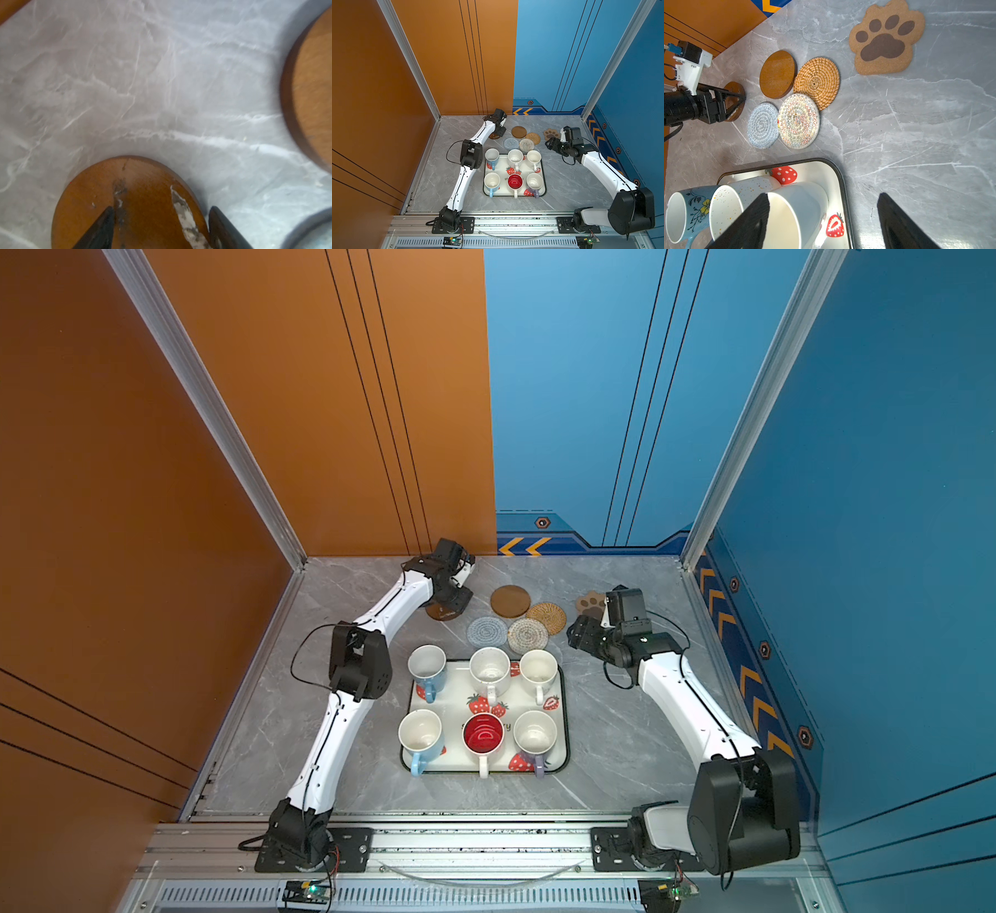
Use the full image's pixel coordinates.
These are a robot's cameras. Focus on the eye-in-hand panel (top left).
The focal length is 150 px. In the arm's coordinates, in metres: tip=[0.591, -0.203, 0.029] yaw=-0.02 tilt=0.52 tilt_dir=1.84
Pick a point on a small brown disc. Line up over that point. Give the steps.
Small brown disc: pixel (130, 202)
Going straight down, the gripper lands at: (160, 217)
Gap right in the picture ~ -0.018 m
Gap up in the picture ~ 0.010 m
Picture right, in the arm's axes = (cos(yaw), sin(yaw)) = (cos(-0.02), sin(-0.02)) = (1.000, -0.020)
Picture up, in the arm's axes = (-sin(yaw), cos(yaw)) = (0.020, 1.000)
Move = gap right * picture right + gap up * picture up = -0.018 * (1.000, -0.020) + 0.010 * (0.020, 1.000) = (-0.018, 0.010) m
Target = tip + move = (0.591, -0.203) + (-0.018, 0.010) = (0.573, -0.193) m
Length of the move = sqrt((-0.018)**2 + 0.010**2) = 0.021 m
Already lined up (within 0.02 m)? 0.021 >= 0.02, so no
